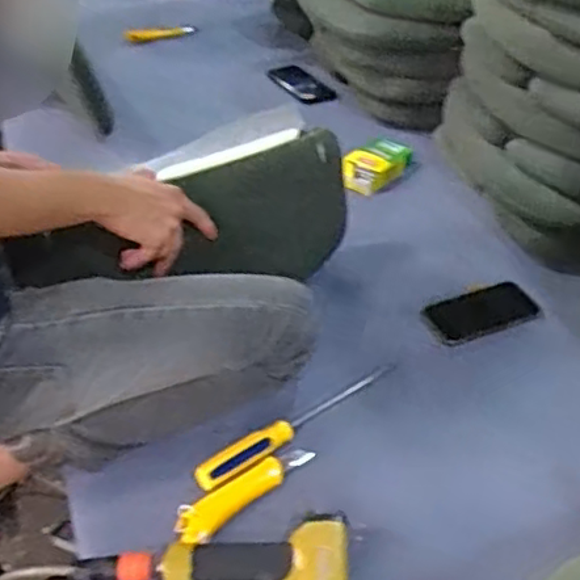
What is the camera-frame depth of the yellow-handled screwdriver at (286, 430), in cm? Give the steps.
Edge pixels: (197, 484), (388, 365)
Actual size parallel to the image plane: about 25.9 cm
Size in pixels = sqrt((388 - 197)^2 + (484 - 365)^2) = 225 px
Focal length: about 750 px
Distance from the camera = focal length * actual size / size in pixels = 750 * 25.9 / 225 = 86.3 cm
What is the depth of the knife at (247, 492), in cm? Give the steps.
Edge pixels: (175, 534), (315, 453)
Actual size parallel to the image plane: about 16.9 cm
Size in pixels = sqrt((315 - 175)^2 + (534 - 453)^2) = 162 px
Distance from the camera = focal length * actual size / size in pixels = 750 * 16.9 / 162 = 78.2 cm
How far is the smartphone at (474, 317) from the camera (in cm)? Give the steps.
Edge pixels: (430, 328), (530, 297)
Actual size parallel to the image plane: about 14.6 cm
Size in pixels = sqrt((530 - 430)^2 + (328 - 297)^2) = 105 px
Distance from the camera = focal length * actual size / size in pixels = 750 * 14.6 / 105 = 104.3 cm
